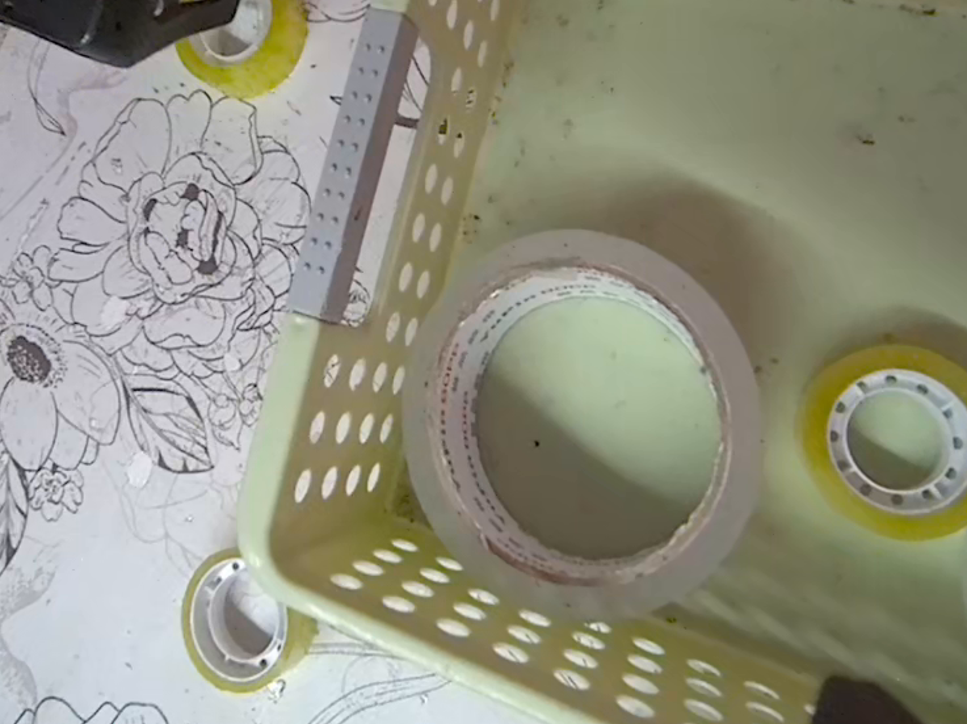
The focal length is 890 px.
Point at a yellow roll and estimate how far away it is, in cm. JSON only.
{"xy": [926, 509], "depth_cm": 23.5}
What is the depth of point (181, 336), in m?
0.338
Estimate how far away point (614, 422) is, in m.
0.280
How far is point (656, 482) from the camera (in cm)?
27.2
